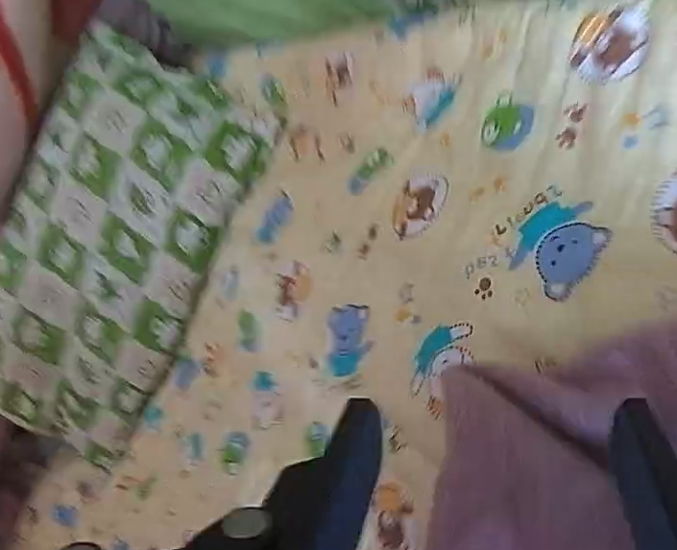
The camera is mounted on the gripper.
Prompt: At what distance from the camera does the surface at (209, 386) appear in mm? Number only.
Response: 385

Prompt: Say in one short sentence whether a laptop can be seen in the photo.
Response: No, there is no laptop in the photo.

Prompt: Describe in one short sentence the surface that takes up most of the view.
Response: It is a pale yellow fabric sheet printed with colourful cartoon animals.

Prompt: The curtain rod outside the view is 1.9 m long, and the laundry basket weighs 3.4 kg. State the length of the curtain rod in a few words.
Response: 1.9 m

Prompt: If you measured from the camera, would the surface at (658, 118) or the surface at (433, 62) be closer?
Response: surface at (658, 118)

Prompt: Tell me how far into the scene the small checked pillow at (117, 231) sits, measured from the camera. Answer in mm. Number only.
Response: 428

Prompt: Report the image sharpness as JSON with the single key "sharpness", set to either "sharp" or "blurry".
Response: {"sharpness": "blurry"}

